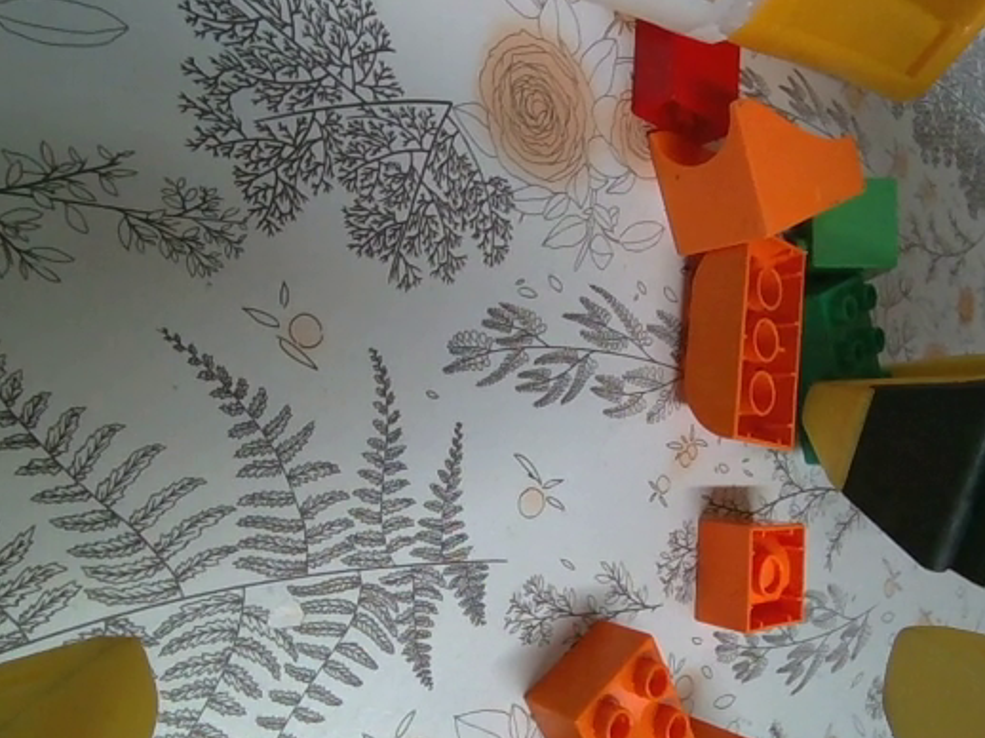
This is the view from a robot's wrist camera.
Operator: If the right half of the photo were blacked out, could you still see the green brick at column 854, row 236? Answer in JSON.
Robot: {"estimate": "no"}
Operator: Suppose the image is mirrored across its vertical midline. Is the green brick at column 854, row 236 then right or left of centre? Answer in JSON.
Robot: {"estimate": "left"}
